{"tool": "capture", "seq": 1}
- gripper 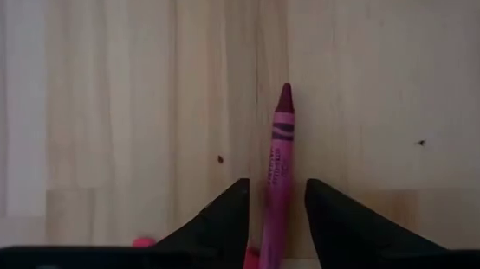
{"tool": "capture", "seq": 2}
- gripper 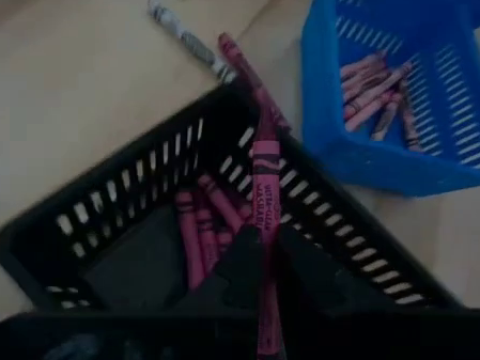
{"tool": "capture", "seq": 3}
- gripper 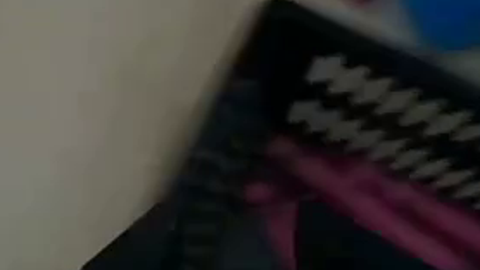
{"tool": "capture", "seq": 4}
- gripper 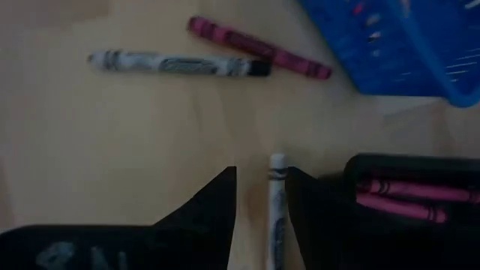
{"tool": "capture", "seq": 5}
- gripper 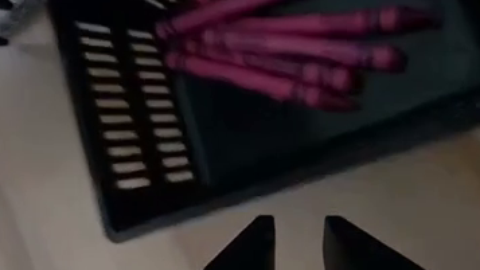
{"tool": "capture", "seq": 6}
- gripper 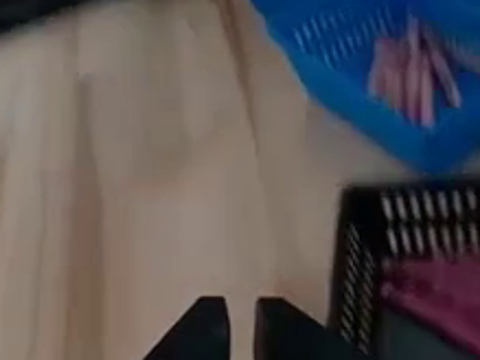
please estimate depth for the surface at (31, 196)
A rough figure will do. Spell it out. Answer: Fifty-three centimetres.
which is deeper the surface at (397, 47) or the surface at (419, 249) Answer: The surface at (397, 47).
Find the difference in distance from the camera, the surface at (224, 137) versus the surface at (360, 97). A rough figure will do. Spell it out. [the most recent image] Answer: Eight centimetres.
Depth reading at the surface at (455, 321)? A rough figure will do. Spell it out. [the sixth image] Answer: Thirty-six centimetres.
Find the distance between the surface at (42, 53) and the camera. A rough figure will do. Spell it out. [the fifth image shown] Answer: Twenty-seven centimetres.
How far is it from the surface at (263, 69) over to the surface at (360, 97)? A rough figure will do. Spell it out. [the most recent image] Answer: Fourteen centimetres.
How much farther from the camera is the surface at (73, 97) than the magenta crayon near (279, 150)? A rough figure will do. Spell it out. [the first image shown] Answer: Three centimetres.
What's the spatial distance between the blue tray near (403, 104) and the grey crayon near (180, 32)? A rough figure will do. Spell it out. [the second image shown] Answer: Seventeen centimetres.
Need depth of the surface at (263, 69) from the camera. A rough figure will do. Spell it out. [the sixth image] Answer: Fifty-five centimetres.
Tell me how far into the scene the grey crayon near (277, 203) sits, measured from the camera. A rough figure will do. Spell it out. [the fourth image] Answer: Thirteen centimetres.
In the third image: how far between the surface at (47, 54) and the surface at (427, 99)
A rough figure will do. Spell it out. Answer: Thirteen centimetres.
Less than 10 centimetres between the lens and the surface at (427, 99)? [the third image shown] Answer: No.
